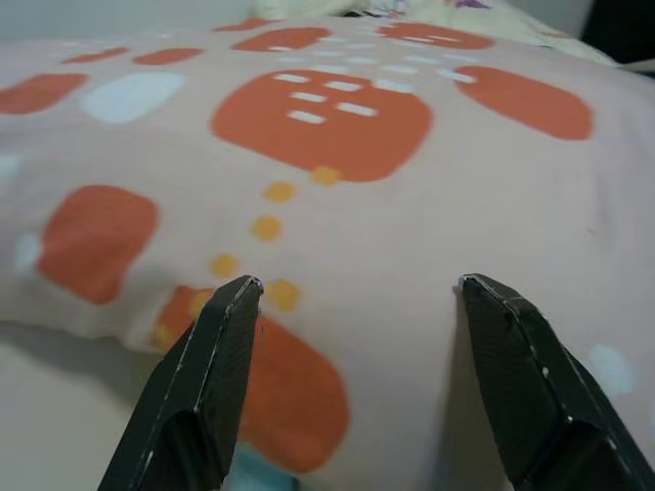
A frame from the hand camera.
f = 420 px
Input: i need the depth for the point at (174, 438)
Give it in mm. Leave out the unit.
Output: 66
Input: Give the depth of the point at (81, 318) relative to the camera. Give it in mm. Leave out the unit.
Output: 159
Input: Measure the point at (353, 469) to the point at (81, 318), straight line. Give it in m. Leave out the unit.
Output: 0.117
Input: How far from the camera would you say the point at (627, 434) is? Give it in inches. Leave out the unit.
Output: 2.5
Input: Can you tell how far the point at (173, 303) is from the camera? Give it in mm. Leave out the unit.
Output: 132
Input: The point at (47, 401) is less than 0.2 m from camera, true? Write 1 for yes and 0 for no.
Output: 0
